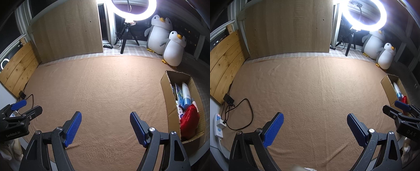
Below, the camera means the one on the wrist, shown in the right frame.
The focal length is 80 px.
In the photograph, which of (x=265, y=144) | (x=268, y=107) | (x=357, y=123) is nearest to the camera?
(x=265, y=144)

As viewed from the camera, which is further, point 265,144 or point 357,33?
point 357,33

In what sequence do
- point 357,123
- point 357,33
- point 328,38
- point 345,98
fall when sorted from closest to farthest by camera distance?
point 357,123, point 345,98, point 328,38, point 357,33

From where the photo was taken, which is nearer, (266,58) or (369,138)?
(369,138)

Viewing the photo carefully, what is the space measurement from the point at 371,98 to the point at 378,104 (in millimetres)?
45

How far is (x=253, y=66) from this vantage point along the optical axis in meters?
0.368

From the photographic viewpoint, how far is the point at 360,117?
244mm

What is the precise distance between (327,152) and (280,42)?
51.8 centimetres

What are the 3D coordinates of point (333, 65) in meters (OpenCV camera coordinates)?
(0.094, -0.121, 0.386)

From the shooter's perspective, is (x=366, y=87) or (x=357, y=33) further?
(x=357, y=33)

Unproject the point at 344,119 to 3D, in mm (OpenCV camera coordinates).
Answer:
(97, 97, 242)

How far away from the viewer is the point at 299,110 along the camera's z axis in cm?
25.2

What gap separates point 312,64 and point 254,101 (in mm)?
315

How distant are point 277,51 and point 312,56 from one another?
21.0 centimetres

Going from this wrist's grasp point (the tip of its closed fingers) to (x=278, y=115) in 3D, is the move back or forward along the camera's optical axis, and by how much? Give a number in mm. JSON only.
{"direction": "back", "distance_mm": 36}

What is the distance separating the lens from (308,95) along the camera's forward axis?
0.285 metres

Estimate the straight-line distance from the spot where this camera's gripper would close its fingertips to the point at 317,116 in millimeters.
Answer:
125

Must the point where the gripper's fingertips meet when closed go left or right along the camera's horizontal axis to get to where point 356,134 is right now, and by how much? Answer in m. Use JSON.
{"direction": "right", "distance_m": 0.049}

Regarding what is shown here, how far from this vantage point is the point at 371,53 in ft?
1.471

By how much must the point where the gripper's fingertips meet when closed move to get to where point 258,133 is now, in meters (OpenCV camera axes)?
(-0.058, 0.010, -0.072)

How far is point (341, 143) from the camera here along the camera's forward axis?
19.6cm

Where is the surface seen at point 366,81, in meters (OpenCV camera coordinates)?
(0.252, -0.040, 0.341)

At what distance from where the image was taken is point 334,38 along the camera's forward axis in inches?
17.62

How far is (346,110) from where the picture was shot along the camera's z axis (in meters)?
0.259

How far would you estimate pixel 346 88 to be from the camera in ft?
1.019

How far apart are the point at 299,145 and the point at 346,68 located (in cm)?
38.4

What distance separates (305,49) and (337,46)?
0.251 metres
